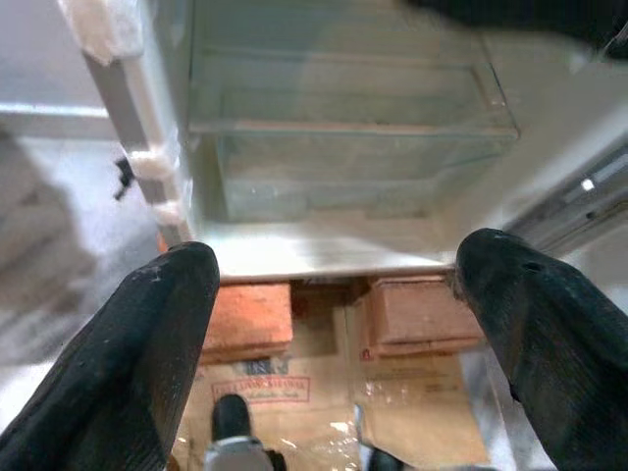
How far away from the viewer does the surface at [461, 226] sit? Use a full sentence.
Looking through the camera, the surface at [461, 226] is about 59.3 centimetres away.
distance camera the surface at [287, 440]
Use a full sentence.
The distance between the lens and the surface at [287, 440] is 68.6 centimetres.
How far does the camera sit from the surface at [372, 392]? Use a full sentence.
In this image, the depth of the surface at [372, 392] is roughly 74.0 centimetres.
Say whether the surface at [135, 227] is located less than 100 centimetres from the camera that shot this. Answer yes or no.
Yes.
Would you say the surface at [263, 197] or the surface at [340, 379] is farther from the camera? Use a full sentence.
In this photo, of the surface at [263, 197] and the surface at [340, 379], the more distant one is the surface at [340, 379].
